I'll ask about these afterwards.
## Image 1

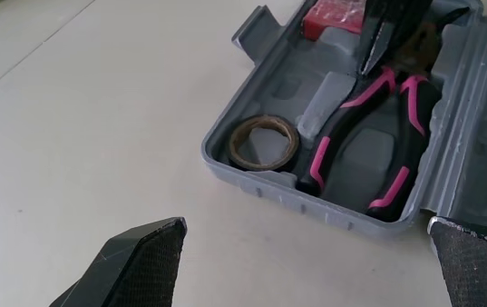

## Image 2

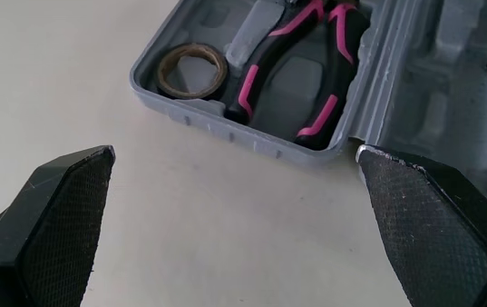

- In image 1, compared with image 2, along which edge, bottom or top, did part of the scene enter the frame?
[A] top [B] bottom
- [A]
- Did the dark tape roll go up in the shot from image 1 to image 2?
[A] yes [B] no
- [A]
